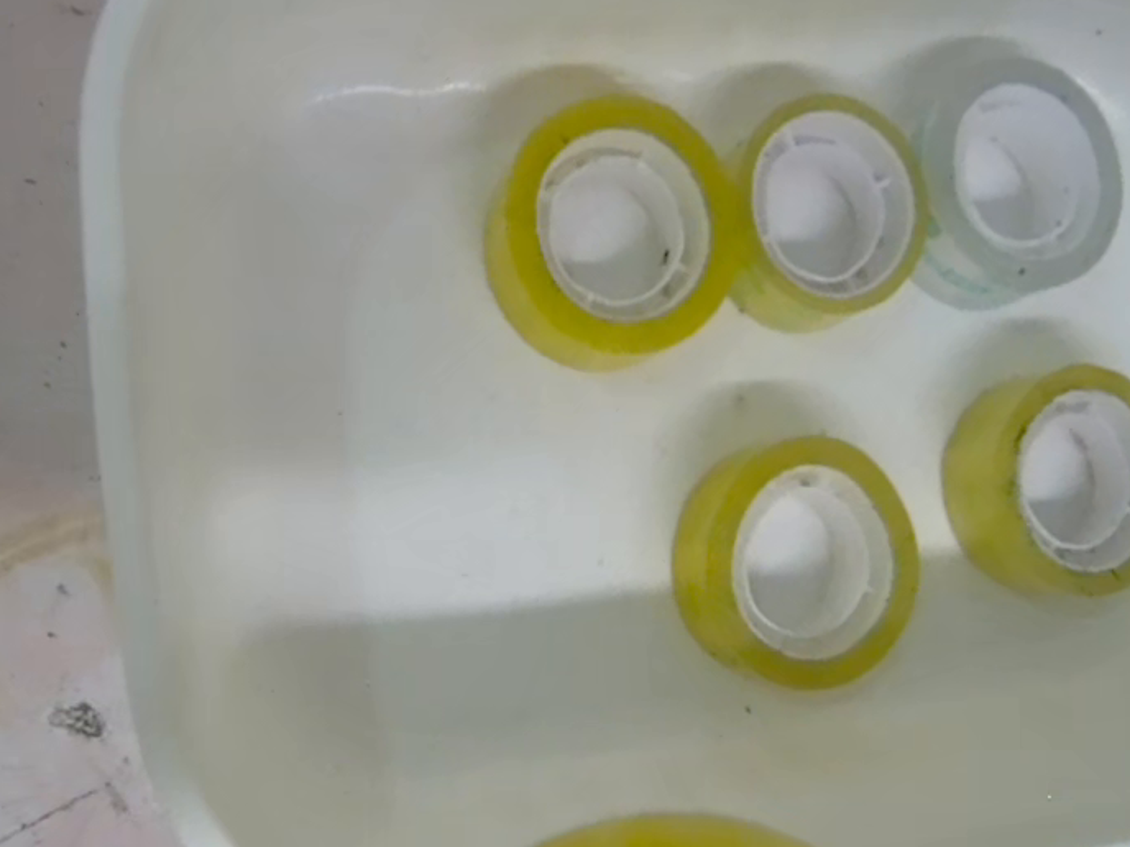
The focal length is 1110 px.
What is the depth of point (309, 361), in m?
0.220
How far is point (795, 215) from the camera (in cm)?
24.2
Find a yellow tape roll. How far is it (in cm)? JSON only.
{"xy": [795, 557], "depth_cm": 23.9}
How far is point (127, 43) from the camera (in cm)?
15.4
